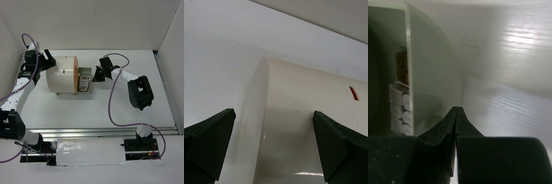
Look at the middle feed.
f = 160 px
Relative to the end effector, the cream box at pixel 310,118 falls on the right.
